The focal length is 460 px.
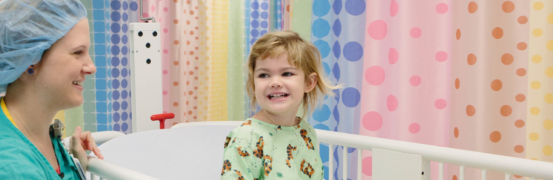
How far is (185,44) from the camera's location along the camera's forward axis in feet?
8.60

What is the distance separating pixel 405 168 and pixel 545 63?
0.64 metres

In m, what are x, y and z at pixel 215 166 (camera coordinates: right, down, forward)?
(-0.21, 0.26, 1.52)

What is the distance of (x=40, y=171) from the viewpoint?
786 millimetres

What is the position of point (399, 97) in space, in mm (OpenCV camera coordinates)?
(458, 29, 1760)

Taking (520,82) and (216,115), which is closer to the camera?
(520,82)

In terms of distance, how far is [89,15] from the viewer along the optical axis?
233cm

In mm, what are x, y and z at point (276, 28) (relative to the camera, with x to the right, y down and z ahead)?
(-3, -359, 2697)

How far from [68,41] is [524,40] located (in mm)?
1387

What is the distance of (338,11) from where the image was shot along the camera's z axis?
6.25 ft

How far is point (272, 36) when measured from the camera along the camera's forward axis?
48.3 inches

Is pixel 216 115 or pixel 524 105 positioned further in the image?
pixel 216 115

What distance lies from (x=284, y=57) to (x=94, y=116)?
5.22ft

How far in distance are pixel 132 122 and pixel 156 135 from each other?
20 cm

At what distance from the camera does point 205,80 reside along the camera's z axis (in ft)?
8.90

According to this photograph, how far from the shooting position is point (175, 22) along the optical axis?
257 cm

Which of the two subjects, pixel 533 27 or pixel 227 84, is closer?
pixel 533 27

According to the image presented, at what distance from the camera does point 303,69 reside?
1217 millimetres

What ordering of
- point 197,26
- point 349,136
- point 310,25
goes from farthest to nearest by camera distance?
1. point 197,26
2. point 310,25
3. point 349,136

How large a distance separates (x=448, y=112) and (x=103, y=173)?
124 centimetres

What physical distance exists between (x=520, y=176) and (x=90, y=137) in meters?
1.35

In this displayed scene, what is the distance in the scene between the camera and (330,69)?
1.93 meters

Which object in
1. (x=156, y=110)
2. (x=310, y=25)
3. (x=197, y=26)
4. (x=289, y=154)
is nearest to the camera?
(x=289, y=154)
